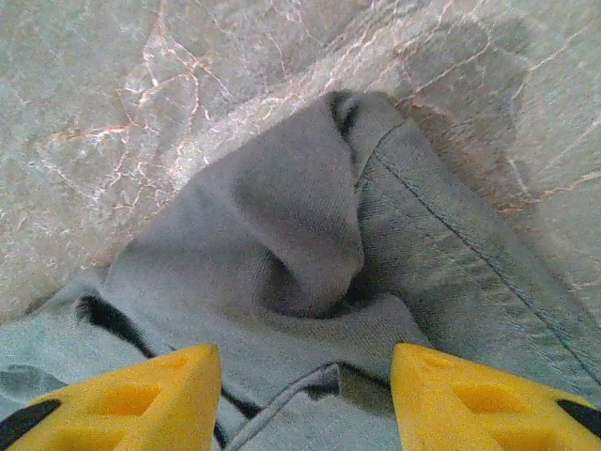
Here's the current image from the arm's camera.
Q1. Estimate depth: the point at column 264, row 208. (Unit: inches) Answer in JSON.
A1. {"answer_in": 3.7}

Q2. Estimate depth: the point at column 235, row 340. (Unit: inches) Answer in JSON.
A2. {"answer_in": 4.3}

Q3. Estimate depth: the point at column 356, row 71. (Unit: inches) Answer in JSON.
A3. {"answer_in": 3.6}

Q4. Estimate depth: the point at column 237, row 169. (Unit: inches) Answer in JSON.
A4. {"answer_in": 3.8}

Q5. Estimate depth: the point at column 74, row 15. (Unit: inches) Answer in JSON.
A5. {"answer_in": 4.5}

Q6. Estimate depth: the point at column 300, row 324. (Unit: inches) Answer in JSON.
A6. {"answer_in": 3.9}

